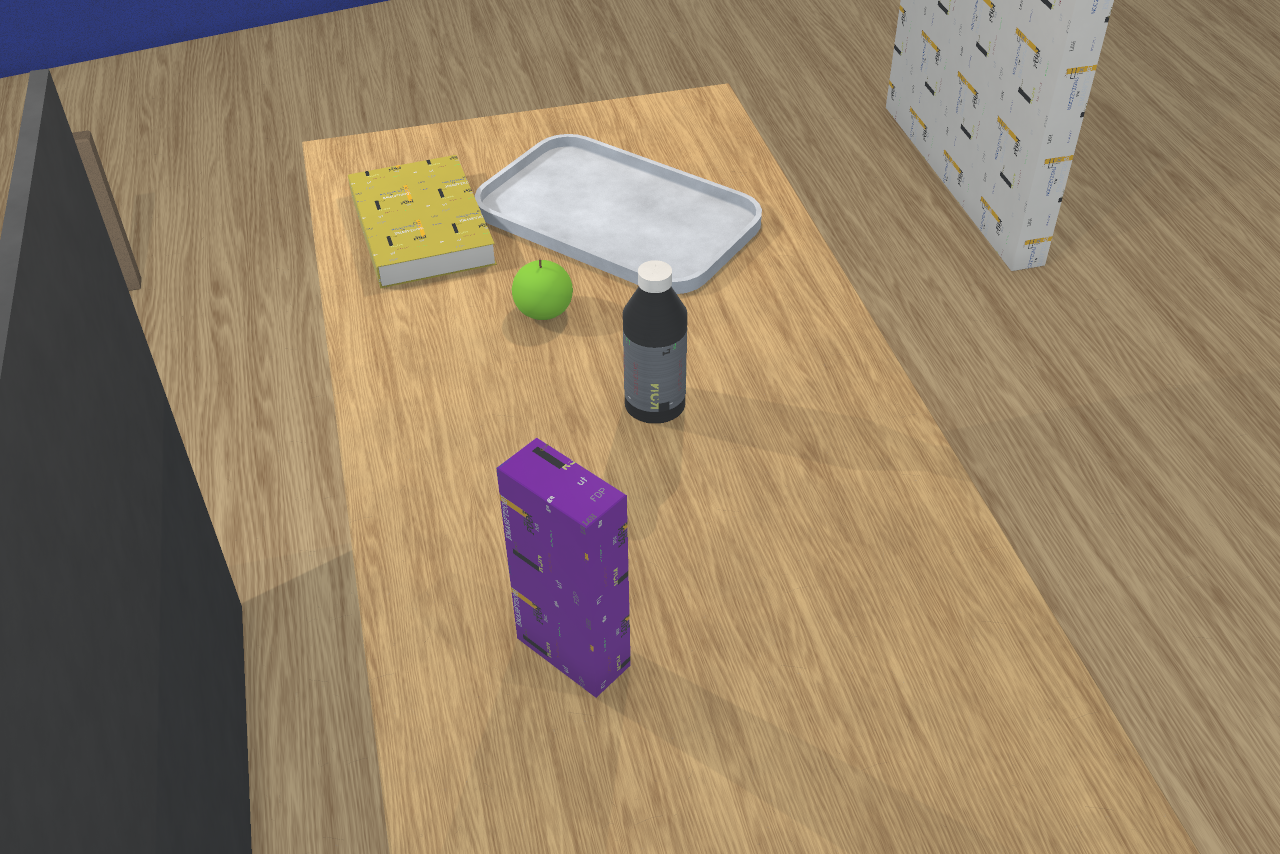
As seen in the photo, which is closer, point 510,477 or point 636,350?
point 510,477

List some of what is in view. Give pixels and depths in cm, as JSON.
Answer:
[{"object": "tray", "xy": [619, 210], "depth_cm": 145.1}, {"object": "bottle", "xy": [655, 347], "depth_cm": 113.9}]

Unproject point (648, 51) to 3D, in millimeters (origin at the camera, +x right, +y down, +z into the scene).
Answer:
(23, -1016, 3471)

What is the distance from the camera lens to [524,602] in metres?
0.979

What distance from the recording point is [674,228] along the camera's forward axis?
1425 mm

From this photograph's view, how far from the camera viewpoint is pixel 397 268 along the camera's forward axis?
134.9 cm

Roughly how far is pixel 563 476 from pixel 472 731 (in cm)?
22.4

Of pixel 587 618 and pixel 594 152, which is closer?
pixel 587 618

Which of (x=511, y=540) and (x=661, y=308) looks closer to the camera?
(x=511, y=540)

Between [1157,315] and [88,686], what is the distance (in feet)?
7.235

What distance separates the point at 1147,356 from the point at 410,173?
1678mm

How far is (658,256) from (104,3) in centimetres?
262.7

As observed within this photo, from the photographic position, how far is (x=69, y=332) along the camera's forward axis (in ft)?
4.329

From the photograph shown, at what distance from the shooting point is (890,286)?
271.9 centimetres

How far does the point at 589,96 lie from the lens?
330.1 cm

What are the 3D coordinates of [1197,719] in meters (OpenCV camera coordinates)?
(0.845, 0.444, 1.946)

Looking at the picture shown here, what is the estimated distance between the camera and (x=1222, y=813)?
183.3 centimetres

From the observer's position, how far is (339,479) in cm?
232.5
